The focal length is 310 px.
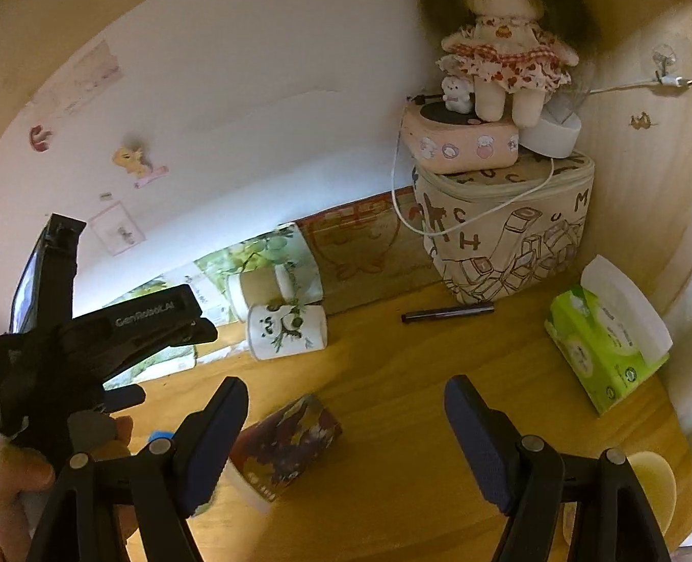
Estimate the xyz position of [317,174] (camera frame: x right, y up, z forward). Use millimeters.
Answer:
(-33, 126, 356)

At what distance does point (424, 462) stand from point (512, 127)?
12.90 inches

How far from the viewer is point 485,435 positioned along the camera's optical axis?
7.6cm

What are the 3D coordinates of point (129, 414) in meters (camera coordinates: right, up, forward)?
(-0.341, -0.205, 0.374)

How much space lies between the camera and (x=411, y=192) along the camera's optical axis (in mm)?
395

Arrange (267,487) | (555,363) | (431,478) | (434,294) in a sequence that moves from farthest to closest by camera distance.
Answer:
(434,294) → (555,363) → (431,478) → (267,487)

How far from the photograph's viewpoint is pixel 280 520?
244 mm

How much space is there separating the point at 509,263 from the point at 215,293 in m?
0.404

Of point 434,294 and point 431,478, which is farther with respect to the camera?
point 434,294

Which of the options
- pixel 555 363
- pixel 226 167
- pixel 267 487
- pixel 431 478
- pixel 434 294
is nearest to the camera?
pixel 267 487

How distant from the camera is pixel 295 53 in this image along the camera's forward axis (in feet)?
0.825

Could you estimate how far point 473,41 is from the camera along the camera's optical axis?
20.4 cm

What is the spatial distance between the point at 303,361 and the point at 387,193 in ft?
0.773

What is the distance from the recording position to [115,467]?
59 millimetres

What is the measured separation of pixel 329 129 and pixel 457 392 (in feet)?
1.004

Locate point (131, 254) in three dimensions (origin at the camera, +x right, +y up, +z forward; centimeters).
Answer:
(-30.0, 4.0, 36.6)

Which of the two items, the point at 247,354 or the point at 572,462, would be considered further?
the point at 247,354

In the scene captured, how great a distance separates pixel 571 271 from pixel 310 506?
1.395ft

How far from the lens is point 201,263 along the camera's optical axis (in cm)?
40.4

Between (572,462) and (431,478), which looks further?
(431,478)

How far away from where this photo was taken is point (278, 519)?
0.246 m

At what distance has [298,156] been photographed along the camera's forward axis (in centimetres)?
33.5

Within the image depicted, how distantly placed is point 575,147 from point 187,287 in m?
0.394
